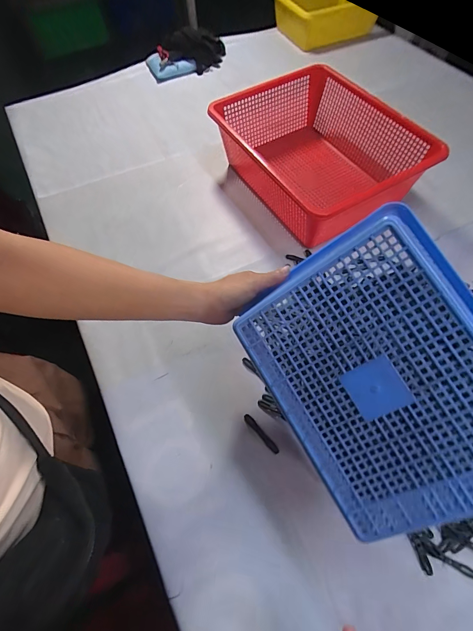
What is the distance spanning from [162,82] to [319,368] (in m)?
0.981

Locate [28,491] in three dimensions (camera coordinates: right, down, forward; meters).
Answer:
(-0.207, 0.176, 0.311)

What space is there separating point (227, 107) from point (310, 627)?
835 millimetres

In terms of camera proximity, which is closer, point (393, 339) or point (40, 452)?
point (393, 339)

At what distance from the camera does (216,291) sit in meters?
0.368

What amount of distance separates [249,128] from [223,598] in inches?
32.98

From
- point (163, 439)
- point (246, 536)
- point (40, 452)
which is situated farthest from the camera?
point (163, 439)

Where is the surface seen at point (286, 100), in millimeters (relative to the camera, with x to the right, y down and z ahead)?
(115, -491, 712)

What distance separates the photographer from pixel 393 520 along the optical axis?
28.3cm

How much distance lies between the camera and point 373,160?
0.662 m

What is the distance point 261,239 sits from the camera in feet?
2.130

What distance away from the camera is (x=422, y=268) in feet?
0.843

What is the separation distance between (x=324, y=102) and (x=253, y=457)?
0.741 meters

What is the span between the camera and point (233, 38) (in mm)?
856

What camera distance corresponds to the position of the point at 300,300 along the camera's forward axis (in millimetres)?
302

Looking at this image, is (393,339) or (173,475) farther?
(173,475)

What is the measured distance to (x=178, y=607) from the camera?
37.1cm

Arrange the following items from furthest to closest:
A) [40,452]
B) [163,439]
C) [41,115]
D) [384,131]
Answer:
1. [41,115]
2. [384,131]
3. [163,439]
4. [40,452]

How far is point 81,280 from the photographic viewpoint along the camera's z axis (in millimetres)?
320

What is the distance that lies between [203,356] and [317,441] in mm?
257

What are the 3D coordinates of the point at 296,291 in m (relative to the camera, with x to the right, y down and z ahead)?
(0.059, -0.024, 0.304)

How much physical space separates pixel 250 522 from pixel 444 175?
2.270 ft
